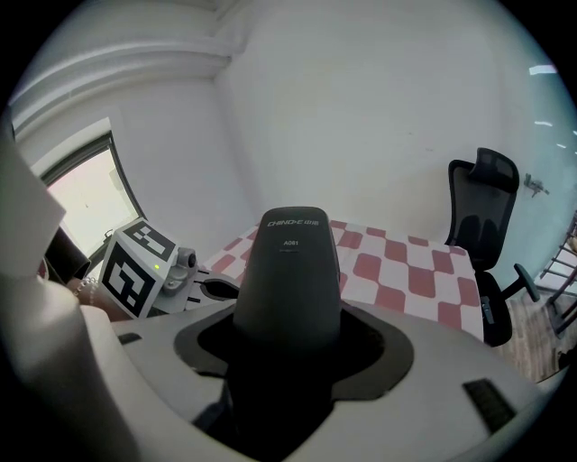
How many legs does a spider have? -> A spider has eight legs.
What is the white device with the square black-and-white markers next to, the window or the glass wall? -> The window.
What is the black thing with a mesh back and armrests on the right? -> An office chair.
Say the depth of the spot seen at (288, 271). Measure in inches. -> Roughly 3.1in.
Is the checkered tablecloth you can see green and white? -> No, it's reddish-pink and white.
Which has the lower depth value, the spot at pixel (184, 282) or the spot at pixel (216, 119)? -> The spot at pixel (184, 282).
How much is the distance from the spot seen at (288, 271) to the spot at pixel (184, 282)? Measure in inches. -> Roughly 5.1in.
